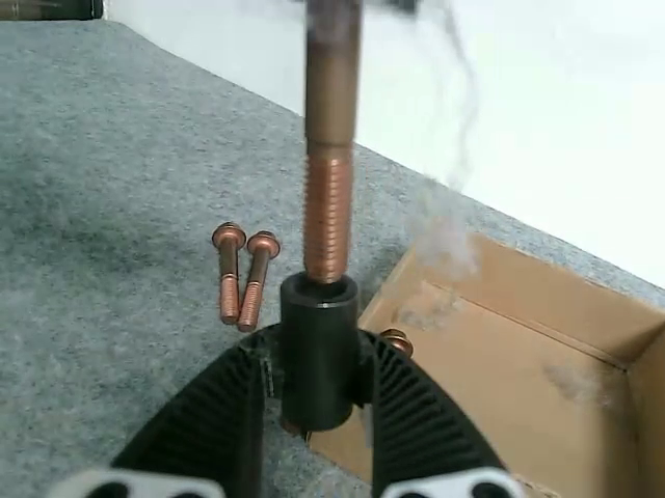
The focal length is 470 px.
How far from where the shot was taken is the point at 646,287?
0.401 meters

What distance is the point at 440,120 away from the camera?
0.455 metres

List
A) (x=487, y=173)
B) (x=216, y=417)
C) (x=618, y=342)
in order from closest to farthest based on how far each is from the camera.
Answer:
(x=216, y=417), (x=618, y=342), (x=487, y=173)

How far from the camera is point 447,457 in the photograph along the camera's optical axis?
0.081 metres

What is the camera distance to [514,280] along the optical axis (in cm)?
30.4

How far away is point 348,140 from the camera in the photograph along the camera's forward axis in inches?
3.63

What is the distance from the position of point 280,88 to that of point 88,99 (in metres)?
0.203

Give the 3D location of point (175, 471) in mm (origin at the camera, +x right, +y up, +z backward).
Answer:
(-28, -36, -76)

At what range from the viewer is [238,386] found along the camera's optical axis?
9.6 cm

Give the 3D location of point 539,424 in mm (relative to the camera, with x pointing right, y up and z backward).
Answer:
(102, -92, -247)

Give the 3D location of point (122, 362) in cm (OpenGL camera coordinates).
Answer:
(-10.3, -5.3, -21.8)

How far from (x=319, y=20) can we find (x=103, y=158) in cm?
33.4

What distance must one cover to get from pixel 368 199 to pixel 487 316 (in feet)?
0.502

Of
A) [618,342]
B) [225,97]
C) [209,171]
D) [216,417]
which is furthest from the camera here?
[225,97]

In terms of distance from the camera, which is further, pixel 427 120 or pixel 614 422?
pixel 427 120

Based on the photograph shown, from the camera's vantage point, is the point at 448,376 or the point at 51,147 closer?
the point at 448,376

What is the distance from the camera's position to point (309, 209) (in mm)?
97

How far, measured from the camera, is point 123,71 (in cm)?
52.1

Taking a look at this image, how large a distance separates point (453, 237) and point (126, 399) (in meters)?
0.207

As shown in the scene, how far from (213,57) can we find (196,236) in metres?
0.367

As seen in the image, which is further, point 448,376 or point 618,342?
point 618,342

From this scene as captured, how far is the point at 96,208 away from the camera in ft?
1.011

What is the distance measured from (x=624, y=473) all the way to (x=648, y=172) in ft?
0.822
